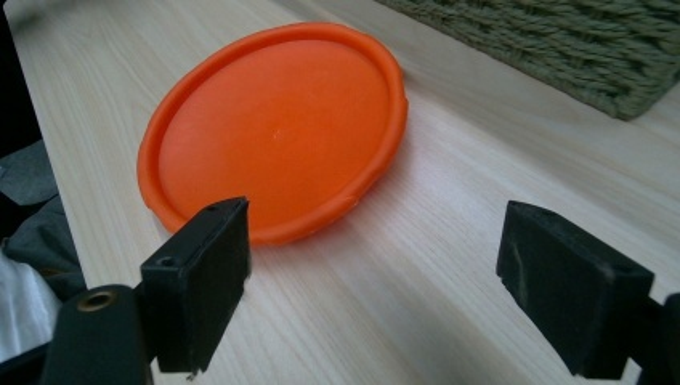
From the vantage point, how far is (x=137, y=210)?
0.207 metres

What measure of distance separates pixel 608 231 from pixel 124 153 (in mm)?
275

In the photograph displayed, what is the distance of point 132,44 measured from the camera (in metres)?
0.306

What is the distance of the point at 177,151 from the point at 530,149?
0.184 meters

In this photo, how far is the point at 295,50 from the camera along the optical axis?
8.39 inches

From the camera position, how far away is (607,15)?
0.135 meters

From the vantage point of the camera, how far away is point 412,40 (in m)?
0.216

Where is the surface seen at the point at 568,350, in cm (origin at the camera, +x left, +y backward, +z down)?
(-4.8, -7.2, 3.3)

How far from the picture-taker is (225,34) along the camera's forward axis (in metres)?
0.274

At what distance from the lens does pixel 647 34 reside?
0.128m

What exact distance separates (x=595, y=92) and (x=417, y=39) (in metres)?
0.102

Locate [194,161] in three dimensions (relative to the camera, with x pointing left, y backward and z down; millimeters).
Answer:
(80, -194, -18)

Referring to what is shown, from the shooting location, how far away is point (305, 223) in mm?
154

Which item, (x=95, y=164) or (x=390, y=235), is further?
(x=95, y=164)

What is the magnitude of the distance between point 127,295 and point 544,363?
13.3 centimetres

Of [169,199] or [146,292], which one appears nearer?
[146,292]
